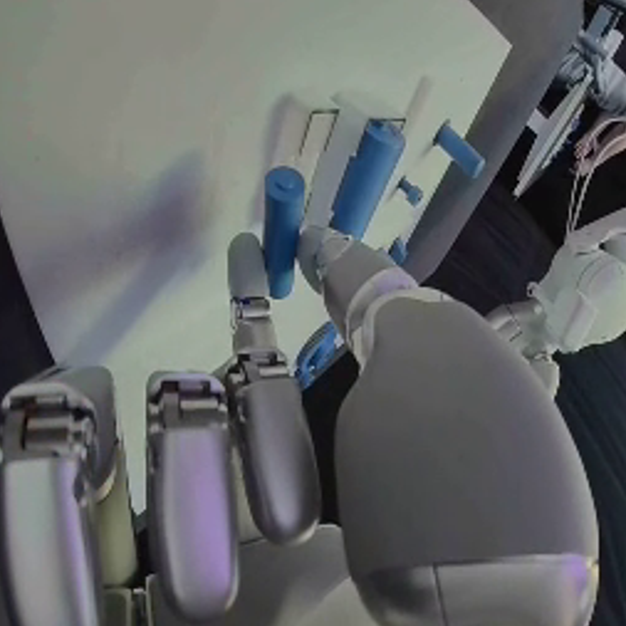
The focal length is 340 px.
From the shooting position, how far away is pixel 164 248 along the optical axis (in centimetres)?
13.2

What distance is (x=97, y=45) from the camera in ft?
0.222

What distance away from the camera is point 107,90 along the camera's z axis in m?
0.077

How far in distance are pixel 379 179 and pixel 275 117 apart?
0.205ft

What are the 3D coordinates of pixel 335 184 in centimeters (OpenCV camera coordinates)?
(1.2, -5.5, 17.1)

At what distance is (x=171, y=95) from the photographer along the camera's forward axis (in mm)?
94

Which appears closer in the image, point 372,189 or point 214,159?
point 214,159

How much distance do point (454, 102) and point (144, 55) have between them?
25.3 centimetres

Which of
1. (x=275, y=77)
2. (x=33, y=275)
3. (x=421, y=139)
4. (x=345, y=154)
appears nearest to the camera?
(x=33, y=275)

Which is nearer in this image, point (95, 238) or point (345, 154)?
point (95, 238)

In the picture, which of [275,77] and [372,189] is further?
[372,189]

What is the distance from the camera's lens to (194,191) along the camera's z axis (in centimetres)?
12.6

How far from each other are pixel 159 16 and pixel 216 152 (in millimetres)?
51

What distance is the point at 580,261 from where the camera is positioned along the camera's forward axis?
0.995 ft

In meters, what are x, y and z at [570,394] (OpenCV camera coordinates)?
(1.224, 0.295, 1.274)

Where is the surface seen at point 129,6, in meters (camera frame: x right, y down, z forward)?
(-0.049, -0.067, 0.068)

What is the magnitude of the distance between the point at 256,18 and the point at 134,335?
122mm

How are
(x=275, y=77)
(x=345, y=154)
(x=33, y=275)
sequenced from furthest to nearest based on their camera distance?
(x=345, y=154) > (x=275, y=77) > (x=33, y=275)

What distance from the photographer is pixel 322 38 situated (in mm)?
122

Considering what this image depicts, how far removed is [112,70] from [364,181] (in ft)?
0.410

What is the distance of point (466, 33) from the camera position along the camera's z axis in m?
0.191

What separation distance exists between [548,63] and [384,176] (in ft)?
1.582

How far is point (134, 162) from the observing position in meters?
0.098
